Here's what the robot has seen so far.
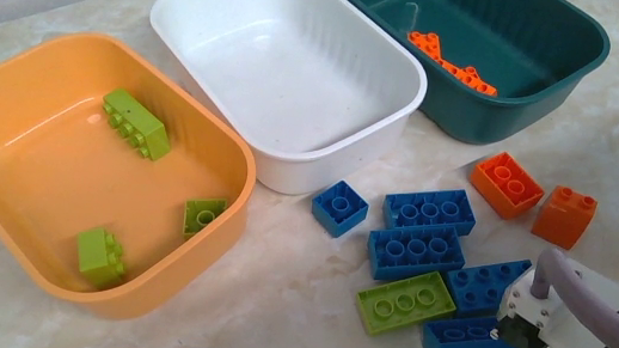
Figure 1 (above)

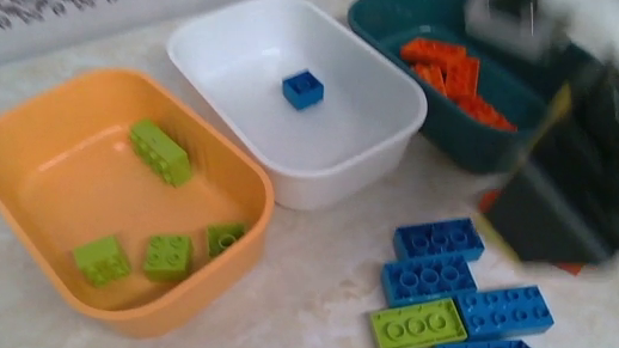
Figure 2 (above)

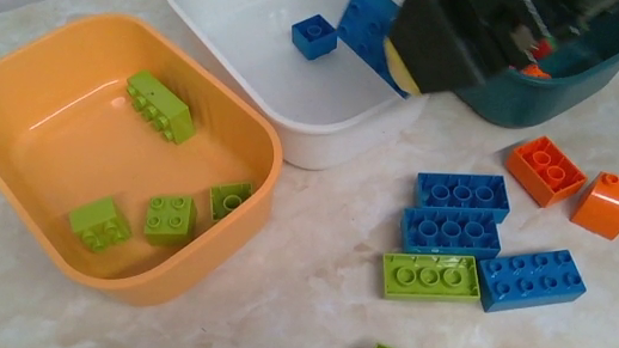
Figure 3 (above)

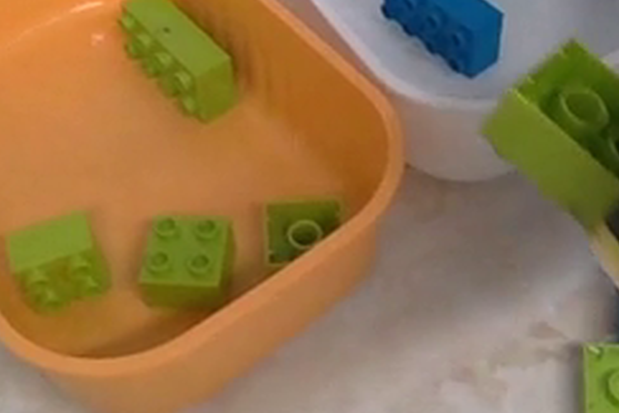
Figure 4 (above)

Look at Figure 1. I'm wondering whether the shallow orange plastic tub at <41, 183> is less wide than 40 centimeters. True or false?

true

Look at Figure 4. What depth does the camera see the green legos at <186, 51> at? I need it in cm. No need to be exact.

44

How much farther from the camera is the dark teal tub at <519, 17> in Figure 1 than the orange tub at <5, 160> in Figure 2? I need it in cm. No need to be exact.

7

